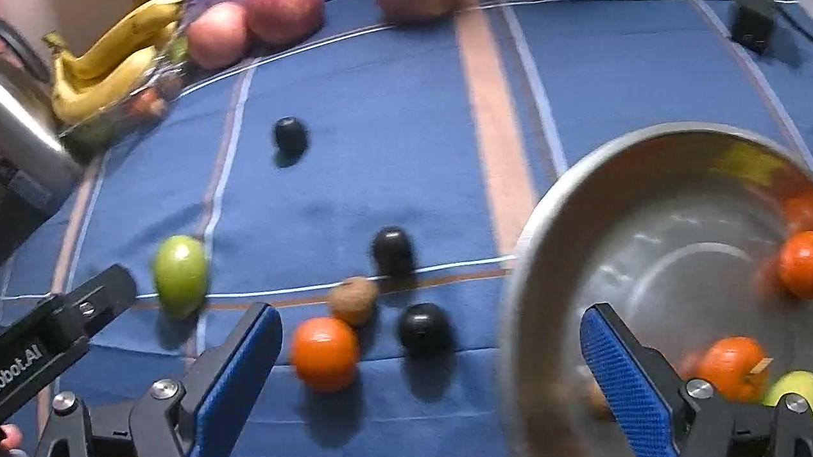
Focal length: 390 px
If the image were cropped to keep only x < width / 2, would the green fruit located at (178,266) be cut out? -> no
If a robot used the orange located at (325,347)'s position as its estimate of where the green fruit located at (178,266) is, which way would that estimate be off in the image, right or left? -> right
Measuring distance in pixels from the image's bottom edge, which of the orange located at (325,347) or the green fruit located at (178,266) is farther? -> the green fruit
